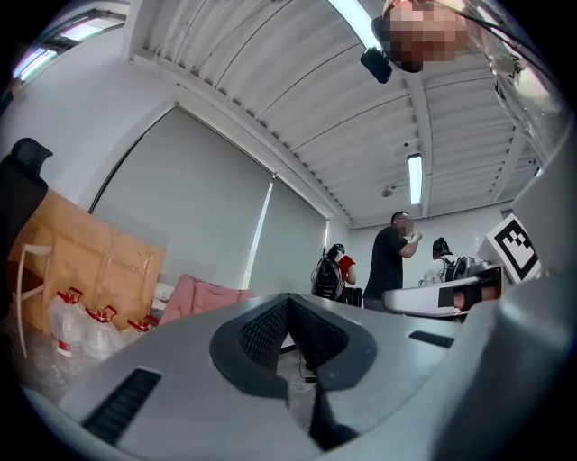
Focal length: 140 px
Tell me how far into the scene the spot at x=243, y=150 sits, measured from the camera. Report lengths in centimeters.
170.2
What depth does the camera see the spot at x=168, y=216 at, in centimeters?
101.0
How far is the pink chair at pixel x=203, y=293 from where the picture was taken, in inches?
34.2
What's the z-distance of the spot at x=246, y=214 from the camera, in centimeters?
163.1
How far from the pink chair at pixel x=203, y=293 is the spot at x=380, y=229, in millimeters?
3883
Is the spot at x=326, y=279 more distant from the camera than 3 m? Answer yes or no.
No
